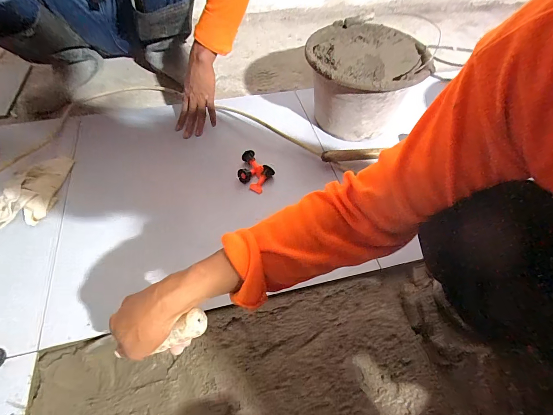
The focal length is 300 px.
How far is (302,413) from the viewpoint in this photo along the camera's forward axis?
44.8cm

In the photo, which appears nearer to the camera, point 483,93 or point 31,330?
point 483,93

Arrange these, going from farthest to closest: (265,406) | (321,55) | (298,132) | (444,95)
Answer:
1. (298,132)
2. (321,55)
3. (265,406)
4. (444,95)

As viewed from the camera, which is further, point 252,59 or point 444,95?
point 252,59

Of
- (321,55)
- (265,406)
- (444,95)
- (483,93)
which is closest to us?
(483,93)

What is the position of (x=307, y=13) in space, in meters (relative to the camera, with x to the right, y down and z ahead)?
(0.128, -0.804, 1.243)

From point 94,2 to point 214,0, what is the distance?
34.2 centimetres

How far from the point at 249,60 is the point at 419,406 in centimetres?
106.2

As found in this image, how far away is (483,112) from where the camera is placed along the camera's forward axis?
20.7 cm

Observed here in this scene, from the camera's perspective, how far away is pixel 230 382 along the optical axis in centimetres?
47.0

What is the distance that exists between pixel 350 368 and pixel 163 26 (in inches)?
35.24

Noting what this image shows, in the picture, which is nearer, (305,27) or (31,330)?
(31,330)

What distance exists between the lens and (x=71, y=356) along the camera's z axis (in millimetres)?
476

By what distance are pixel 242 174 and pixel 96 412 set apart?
0.482m

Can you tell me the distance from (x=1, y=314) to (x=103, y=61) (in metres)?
0.806

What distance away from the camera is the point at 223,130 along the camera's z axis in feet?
2.651

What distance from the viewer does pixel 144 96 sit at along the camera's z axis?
36.21 inches

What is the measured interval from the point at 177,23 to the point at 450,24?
1.297 m

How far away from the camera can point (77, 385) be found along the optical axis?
0.446 metres

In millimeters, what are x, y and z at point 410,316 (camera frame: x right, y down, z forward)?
(241, 196, 540)

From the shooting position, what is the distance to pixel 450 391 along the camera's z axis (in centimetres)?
47.8

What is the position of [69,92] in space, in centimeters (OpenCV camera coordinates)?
(-59.0, -32.8, 85.6)

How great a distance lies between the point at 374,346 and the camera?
50.8 centimetres
